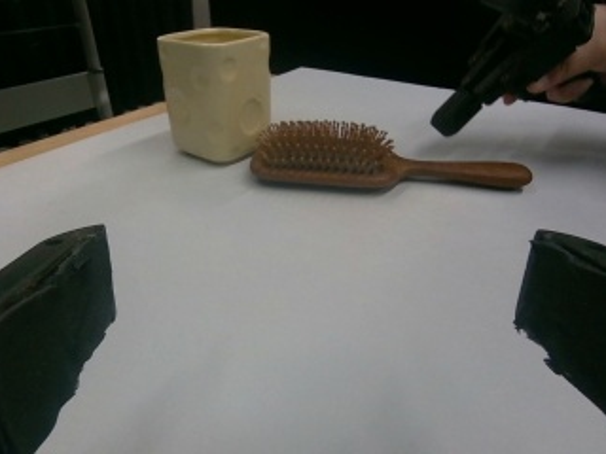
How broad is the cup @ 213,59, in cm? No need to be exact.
10 cm
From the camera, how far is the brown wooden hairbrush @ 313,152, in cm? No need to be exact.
Looks like 35 cm.
